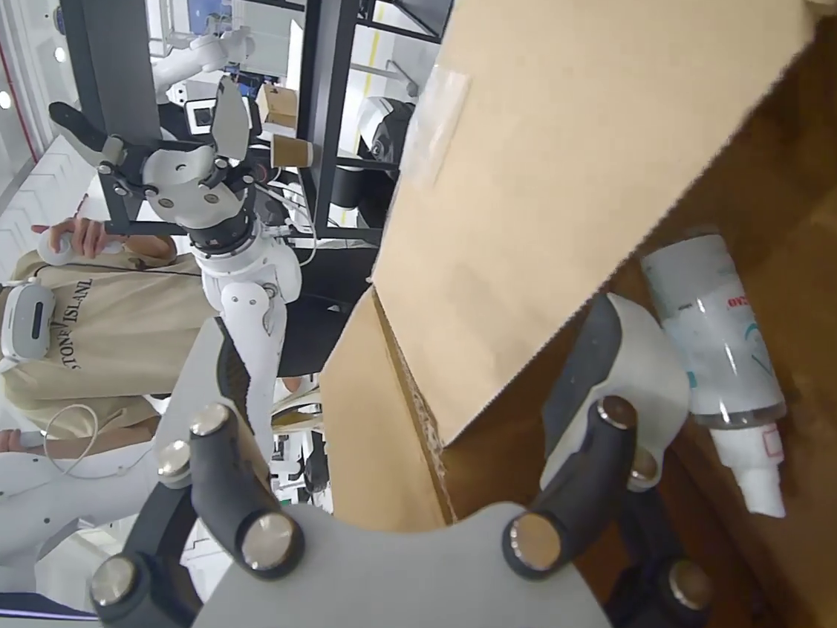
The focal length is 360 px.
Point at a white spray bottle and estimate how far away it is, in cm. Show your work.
Pixel: (720, 348)
Edge pixels: (680, 241), (777, 518)
Apparent size = √((777 - 680)² + (518 - 241)²) = 293 px
True size ≈ 13.7 cm
Distance = focal length · true size / apparent size = 360 · 13.7 / 293 = 16.8 cm
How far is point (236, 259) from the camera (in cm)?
36.5
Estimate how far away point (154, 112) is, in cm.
71.6
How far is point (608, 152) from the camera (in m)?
0.085
